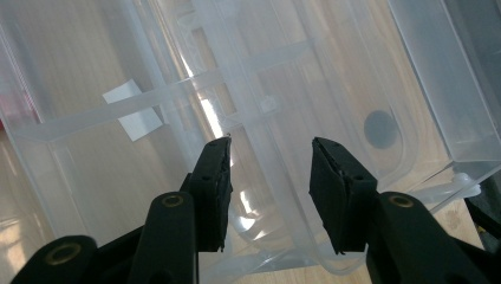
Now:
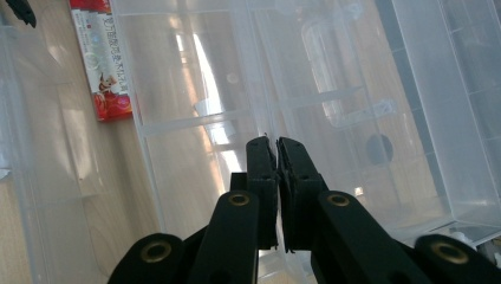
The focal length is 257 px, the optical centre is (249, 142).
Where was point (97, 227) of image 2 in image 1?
hidden
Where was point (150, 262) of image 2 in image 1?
on the gripper
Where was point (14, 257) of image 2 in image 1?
out of view
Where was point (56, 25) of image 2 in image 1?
out of view
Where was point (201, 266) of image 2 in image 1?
on the gripper
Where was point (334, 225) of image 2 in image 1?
on the gripper
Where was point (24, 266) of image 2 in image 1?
out of view
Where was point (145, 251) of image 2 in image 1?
on the gripper
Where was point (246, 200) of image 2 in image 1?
on the gripper
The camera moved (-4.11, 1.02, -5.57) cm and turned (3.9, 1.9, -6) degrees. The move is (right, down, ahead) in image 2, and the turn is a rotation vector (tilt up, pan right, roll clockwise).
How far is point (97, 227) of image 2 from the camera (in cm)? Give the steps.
In image 1: hidden, so can't triangulate
Estimated depth ~ 25.4 cm
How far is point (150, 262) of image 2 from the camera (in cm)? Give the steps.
In image 1: it moves with the camera, so can't triangulate
Estimated depth ~ 5.4 cm
